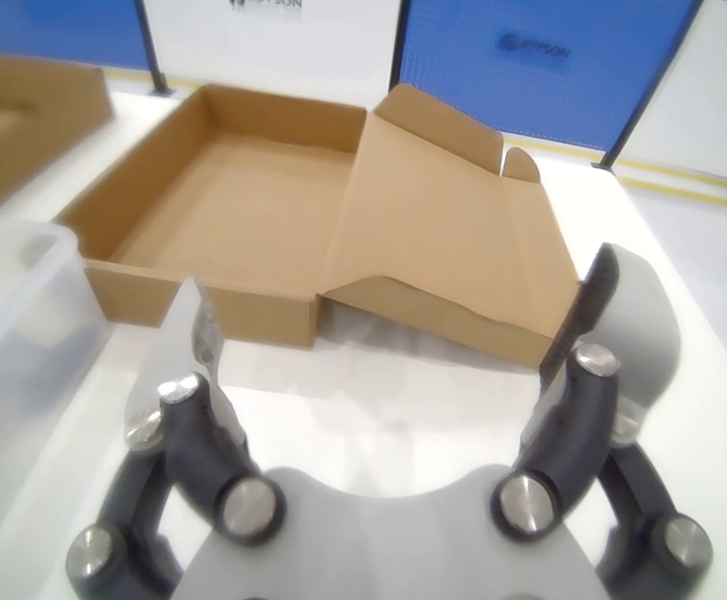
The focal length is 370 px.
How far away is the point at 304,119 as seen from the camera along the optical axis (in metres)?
0.479

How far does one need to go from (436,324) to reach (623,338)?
7.34 inches

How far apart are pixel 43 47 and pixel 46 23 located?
169 mm

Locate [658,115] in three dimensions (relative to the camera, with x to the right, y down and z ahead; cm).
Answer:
(187.1, -115.8, 200.0)

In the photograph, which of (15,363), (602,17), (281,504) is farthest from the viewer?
(602,17)

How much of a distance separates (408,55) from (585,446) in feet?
7.765

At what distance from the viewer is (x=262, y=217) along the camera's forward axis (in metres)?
0.404

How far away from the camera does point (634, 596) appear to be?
60 millimetres

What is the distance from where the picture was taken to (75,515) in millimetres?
233

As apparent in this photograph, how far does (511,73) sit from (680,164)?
1442mm

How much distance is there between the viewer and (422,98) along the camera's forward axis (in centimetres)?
44.3

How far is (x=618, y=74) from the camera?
1846 millimetres

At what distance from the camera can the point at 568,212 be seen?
0.466 m

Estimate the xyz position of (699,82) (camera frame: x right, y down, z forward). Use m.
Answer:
(2.013, -1.292, 1.806)

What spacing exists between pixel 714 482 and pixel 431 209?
0.333 metres

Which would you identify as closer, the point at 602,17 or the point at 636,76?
the point at 602,17

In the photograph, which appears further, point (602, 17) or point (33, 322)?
point (602, 17)

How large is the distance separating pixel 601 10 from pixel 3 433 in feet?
8.460

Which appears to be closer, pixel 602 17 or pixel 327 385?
pixel 327 385

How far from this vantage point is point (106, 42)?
2.180 m

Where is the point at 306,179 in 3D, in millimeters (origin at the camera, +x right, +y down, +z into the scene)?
(-73, -149, 454)

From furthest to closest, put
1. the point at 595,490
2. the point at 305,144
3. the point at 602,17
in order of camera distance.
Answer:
the point at 602,17 > the point at 305,144 > the point at 595,490

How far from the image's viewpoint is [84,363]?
0.931 ft
